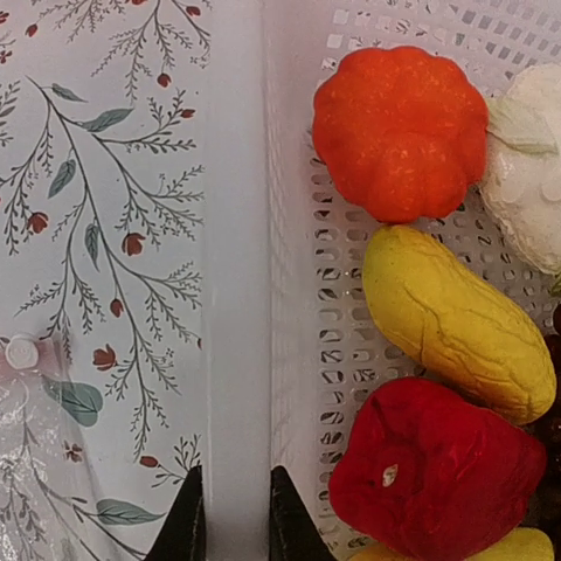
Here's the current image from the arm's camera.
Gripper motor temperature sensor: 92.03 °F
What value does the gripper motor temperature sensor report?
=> The gripper motor temperature sensor reports 92.03 °F.
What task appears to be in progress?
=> Possibly picking items from or placing items into a container.
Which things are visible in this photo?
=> The photo shows a white perforated basket, several orange, yellow, red and white items resembling produce, a surface with a floral pattern, some clear plastic, and dark gripper tips.
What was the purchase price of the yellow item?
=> The photo cannot show its price.
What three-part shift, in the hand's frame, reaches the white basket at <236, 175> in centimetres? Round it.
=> 0 cm to the left, 7 cm up, 2 cm forward
